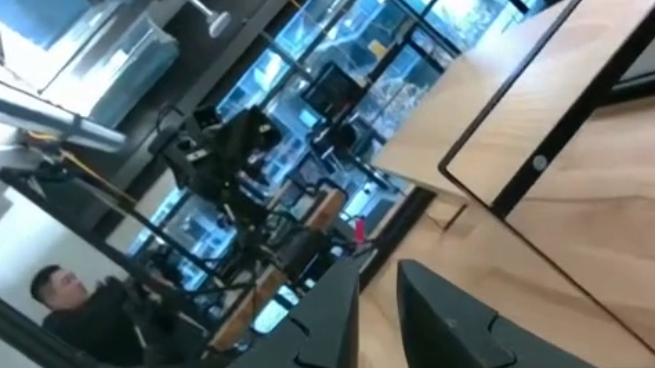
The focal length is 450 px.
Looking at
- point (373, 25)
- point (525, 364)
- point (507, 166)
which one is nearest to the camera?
point (525, 364)

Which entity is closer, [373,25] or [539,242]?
[539,242]

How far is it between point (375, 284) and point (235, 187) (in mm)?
282

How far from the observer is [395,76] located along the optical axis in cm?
408.9

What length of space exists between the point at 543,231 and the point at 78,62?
3.71 metres

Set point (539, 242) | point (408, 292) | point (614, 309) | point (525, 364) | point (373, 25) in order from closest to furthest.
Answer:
point (525, 364) < point (408, 292) < point (614, 309) < point (539, 242) < point (373, 25)

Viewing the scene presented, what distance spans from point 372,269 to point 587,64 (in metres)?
0.56

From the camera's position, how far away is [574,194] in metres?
0.44

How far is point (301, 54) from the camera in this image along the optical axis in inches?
162.10

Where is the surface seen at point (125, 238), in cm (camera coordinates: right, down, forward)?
(-176.9, 48.1, 397.9)

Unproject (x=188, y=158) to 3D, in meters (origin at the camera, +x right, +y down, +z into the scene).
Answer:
(-0.196, -0.036, 0.647)

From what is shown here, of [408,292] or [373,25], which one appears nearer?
[408,292]

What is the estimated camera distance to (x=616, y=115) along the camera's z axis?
18.57 inches

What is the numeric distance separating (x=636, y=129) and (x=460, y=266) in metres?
0.23

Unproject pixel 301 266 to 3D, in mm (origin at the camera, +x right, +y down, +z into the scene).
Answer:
(-43, 141, 768)

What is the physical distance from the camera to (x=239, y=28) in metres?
4.13

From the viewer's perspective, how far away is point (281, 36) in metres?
4.14

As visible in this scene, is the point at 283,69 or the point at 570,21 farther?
the point at 283,69

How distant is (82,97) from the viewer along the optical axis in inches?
136.68

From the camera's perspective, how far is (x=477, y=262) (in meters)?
0.51

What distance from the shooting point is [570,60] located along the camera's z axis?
0.896ft

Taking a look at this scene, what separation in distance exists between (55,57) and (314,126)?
2036 millimetres

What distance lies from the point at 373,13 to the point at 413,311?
429.5 cm
